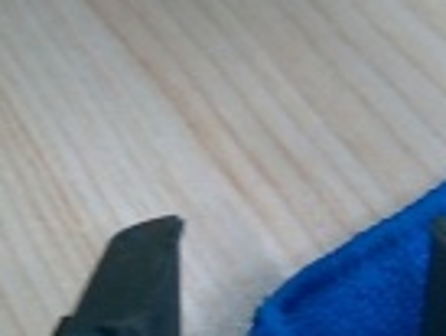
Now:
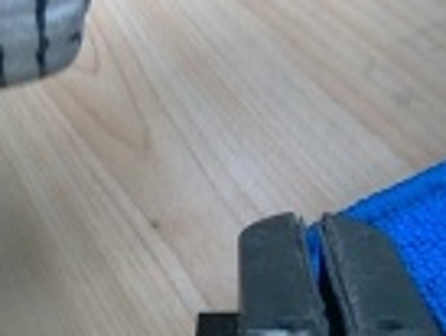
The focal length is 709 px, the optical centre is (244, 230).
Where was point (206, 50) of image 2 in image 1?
out of view
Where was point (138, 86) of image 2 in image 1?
out of view
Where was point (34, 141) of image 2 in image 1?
out of view
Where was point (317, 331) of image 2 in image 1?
on the gripper
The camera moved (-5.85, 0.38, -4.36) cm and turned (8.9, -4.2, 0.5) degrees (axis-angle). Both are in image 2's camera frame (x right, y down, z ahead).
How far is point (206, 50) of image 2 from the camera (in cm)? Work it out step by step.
Match in image 1: out of view, so can't triangulate
Depth ≈ 22.9 cm
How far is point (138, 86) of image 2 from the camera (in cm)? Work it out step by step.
Match in image 1: out of view, so can't triangulate
Depth ≈ 22.2 cm
